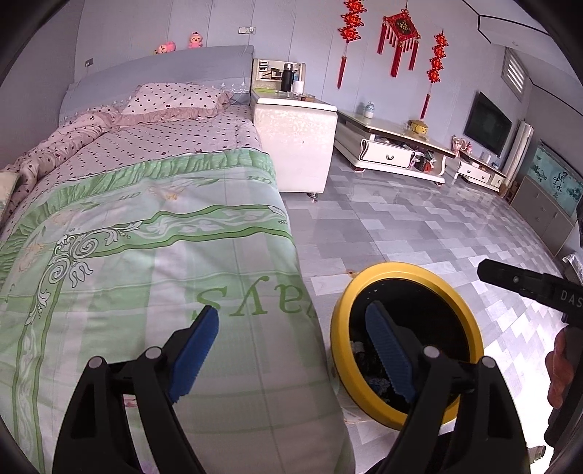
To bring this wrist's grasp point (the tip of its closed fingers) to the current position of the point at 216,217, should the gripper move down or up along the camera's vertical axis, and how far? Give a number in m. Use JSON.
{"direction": "up", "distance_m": 0.093}

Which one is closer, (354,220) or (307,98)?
(307,98)

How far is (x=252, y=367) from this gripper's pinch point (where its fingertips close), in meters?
0.146

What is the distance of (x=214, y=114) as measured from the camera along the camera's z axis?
117.0 centimetres

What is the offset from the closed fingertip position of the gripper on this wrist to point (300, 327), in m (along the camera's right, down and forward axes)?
(0.012, 0.069, 0.153)

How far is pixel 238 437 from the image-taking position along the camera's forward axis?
0.542 feet

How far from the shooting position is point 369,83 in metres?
1.842

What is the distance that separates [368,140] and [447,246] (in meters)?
1.084

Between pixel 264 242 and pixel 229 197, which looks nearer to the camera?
pixel 264 242

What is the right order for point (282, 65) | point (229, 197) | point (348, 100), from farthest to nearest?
point (348, 100) → point (282, 65) → point (229, 197)

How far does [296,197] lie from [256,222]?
41.27 inches

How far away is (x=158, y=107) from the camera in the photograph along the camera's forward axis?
1.091 meters

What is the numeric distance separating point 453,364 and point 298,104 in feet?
4.122

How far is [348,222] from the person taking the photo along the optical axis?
4.225 ft

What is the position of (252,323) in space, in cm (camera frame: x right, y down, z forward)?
(-4.9, 9.5, 26.9)

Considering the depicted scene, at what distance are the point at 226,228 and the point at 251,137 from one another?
1.965 ft

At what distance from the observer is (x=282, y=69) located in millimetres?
1492

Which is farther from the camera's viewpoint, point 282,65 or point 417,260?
point 282,65

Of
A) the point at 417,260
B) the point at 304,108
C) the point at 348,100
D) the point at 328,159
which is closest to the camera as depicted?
the point at 304,108

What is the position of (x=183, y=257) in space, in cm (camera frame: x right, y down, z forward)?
(-17.6, 1.4, 33.6)

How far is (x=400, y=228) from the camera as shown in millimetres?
1340

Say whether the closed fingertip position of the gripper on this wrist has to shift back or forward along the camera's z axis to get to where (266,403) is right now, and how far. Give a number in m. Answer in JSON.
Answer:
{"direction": "forward", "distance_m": 0.068}

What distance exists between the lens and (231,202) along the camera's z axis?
452 mm

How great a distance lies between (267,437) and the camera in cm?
17.0

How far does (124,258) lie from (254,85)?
1.824 metres

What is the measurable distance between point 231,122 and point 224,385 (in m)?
1.170

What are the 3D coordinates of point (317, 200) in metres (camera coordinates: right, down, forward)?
(0.171, -0.310, 1.426)
